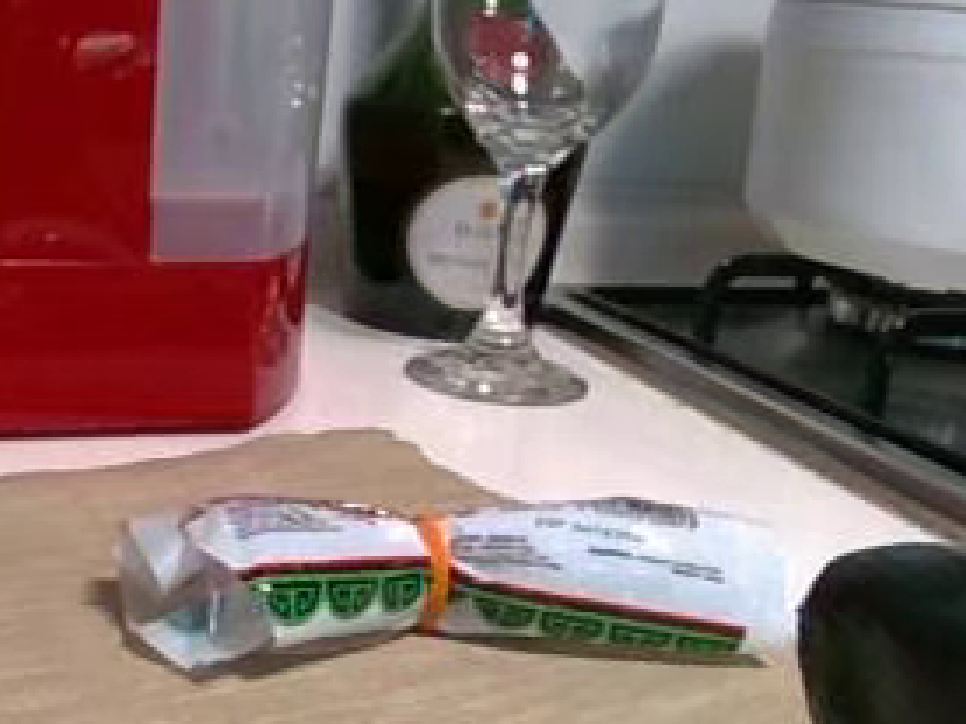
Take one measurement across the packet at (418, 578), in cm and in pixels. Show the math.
True size ~ 13.9 cm
Edge pixels: (120, 586), (781, 569)
Size in pixels = sqrt((781 - 120)**2 + (586 - 569)**2) = 661 px
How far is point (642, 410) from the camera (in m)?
0.504
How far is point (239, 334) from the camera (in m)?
0.427
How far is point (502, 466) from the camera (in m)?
0.435
